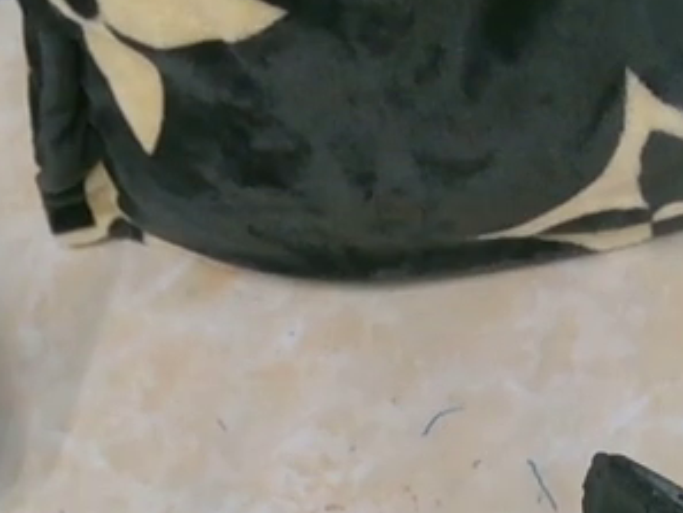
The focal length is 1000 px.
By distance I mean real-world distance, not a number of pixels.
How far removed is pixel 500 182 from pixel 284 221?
9.9cm

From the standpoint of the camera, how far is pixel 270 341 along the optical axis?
1.598ft

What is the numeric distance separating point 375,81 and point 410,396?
152mm

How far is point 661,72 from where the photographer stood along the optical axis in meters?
0.378

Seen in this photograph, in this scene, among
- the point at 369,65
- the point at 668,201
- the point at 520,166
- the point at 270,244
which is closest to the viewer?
the point at 369,65

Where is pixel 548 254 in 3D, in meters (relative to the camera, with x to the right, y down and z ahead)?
(0.096, 0.000, 0.469)

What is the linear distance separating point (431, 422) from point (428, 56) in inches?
6.49

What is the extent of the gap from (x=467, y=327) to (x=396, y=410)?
0.168 feet

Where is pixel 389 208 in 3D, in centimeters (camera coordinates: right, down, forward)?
(2.0, -1.9, 42.1)

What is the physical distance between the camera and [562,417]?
0.422m

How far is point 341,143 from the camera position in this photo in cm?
39.5

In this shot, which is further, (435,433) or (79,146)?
(79,146)

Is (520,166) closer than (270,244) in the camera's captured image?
Yes

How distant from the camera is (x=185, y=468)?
461mm

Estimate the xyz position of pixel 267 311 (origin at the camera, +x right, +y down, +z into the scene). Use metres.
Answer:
(-0.037, 0.028, 0.498)

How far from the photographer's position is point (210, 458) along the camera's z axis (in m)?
0.459

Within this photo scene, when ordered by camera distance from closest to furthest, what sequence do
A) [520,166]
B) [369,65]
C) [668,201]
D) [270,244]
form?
[369,65] → [520,166] → [668,201] → [270,244]

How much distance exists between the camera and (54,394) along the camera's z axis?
1.663 ft

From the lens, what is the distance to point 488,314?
1.512ft

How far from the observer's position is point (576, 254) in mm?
466

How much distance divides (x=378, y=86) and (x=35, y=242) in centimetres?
28.7

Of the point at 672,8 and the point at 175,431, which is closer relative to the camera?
the point at 672,8

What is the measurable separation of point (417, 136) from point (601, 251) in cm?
12.7
